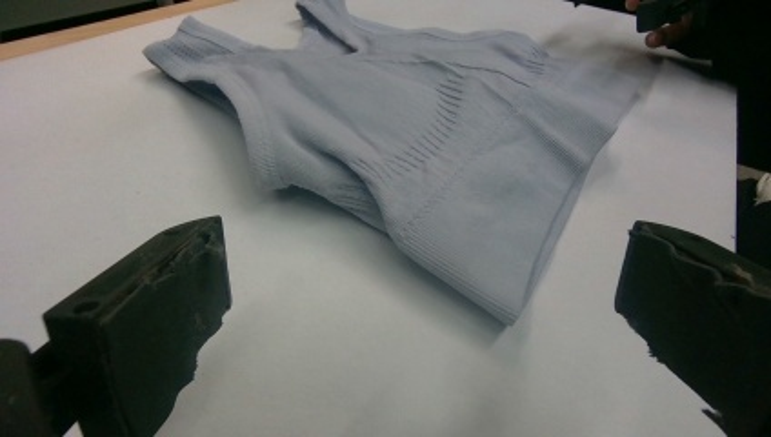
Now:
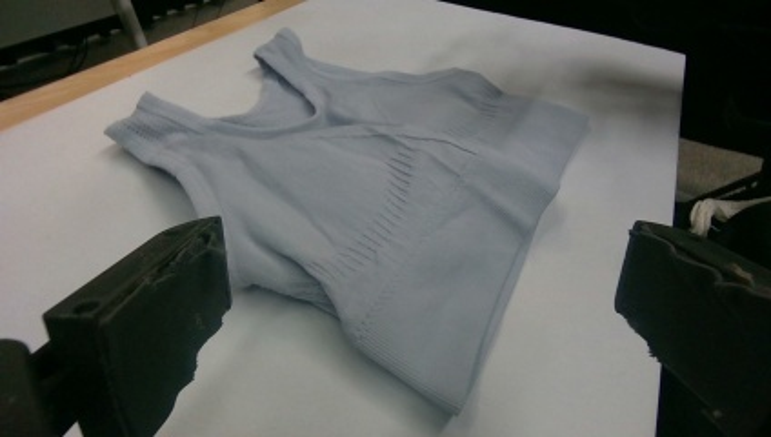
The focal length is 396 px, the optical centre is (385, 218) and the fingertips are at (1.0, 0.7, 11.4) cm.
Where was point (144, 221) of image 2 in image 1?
[177, 134]
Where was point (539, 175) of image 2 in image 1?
[596, 115]
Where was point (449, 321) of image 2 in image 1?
[501, 237]
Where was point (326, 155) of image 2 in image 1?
[372, 74]
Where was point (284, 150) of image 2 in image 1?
[329, 65]
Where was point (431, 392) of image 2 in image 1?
[483, 299]
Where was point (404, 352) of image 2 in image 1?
[454, 256]
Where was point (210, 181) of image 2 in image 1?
[251, 84]
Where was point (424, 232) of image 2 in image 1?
[474, 151]
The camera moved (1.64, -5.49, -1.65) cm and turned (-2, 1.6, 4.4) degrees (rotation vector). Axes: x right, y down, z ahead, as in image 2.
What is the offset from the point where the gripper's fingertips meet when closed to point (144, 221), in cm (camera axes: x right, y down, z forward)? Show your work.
Match in image 1: (177, 134)
Lens distortion: small
Corrected for the turn = (177, 134) rotated by (2, -1.6, -4.4) degrees = (155, 135)
Shift in y = 135 - 221 = -86 px
Pixels from centre = 135 - 218 = -83 px
Depth = (focal length × move down - pixels from centre × move ahead) / shift = (396 × (-5.49) - (-83) × (-1.65)) / (-86) = (-2174.04 - 136.95) / (-86) = -2310.99 / (-86) = 26.9 cm
Right of the camera = (x - centre x) × depth / focal length = (144 - 385) × 26.9 / 396 = -16.4 cm
Down from the camera = (y - centre y) × depth / focal length = (221 - 218) × 26.9 / 396 = 0.2 cm
Offset = (right, down, depth) - fingertips = (-16.4, 0.2, 26.9) - (1.0, 0.7, 11.4) = (-17.4, -0.5, 15.5) cm
Between the fingers? no
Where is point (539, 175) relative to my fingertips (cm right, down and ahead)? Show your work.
Match in image 1: (596, 115)
Lens distortion: small
Corrected for the turn = (596, 115) rotated by (2, -1.6, -4.4) degrees = (575, 86)
Shift in y = 86 - 175 = -89 px
Pixels from centre = 86 - 218 = -132 px
Depth = (focal length × move down - pixels from centre × move ahead) / shift = (396 × (-5.49) - (-132) × (-1.65)) / (-89) = (-2174.04 - 217.8) / (-89) = -2391.84 / (-89) = 26.9 cm
Right of the camera = (x - centre x) × depth / focal length = (539 - 385) × 26.9 / 396 = 10.5 cm
Down from the camera = (y - centre y) × depth / focal length = (175 - 218) × 26.9 / 396 = -2.9 cm
Offset = (right, down, depth) - fingertips = (10.5, -2.9, 26.9) - (1.0, 0.7, 11.4) = (9.5, -3.6, 15.5) cm
Between the fingers? no
